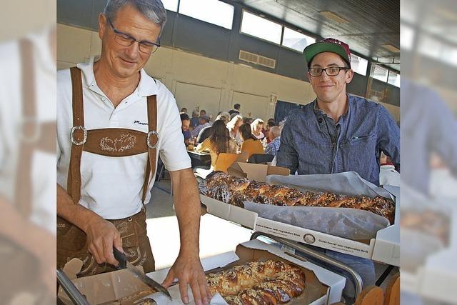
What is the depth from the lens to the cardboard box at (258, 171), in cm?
157.6
